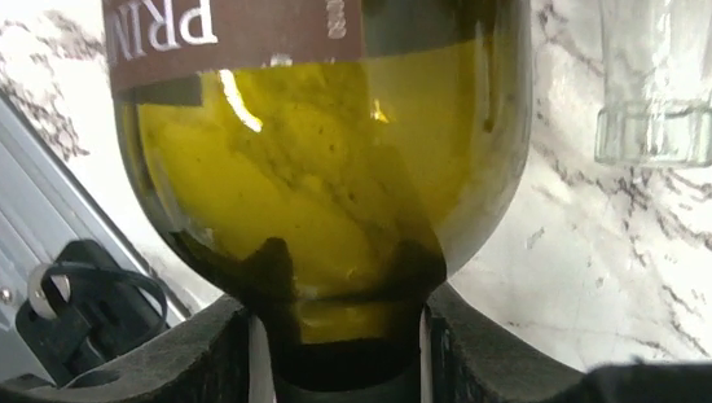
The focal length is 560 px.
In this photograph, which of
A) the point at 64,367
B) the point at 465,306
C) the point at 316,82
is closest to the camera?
the point at 316,82

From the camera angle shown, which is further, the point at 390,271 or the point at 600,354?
the point at 600,354

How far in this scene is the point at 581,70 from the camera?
218 millimetres

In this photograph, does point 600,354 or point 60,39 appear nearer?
point 600,354

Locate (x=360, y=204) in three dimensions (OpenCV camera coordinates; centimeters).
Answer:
(0.1, 0.0, 9.2)

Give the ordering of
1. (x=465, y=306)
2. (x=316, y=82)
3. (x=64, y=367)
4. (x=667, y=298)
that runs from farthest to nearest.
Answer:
(x=64, y=367), (x=667, y=298), (x=465, y=306), (x=316, y=82)

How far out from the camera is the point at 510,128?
0.103m

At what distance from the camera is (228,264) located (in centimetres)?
9.9

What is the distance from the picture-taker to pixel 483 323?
9.8cm

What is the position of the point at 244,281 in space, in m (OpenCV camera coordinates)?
(-0.020, 0.014, 0.100)

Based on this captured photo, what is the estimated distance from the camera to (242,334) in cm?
10.5

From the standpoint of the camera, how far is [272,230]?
9.3 cm

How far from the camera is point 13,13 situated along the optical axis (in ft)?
1.050

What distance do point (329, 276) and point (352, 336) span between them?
1.6 cm

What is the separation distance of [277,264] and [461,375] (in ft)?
0.119

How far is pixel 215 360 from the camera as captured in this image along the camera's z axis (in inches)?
3.42

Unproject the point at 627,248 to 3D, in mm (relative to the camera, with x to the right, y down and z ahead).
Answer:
(105, 18, 215)

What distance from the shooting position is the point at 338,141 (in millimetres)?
88

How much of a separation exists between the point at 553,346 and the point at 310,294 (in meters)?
0.159

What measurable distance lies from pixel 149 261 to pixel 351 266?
22.4cm

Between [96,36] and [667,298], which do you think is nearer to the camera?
[667,298]

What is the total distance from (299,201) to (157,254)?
0.729 ft

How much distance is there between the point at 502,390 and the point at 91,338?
0.929 ft
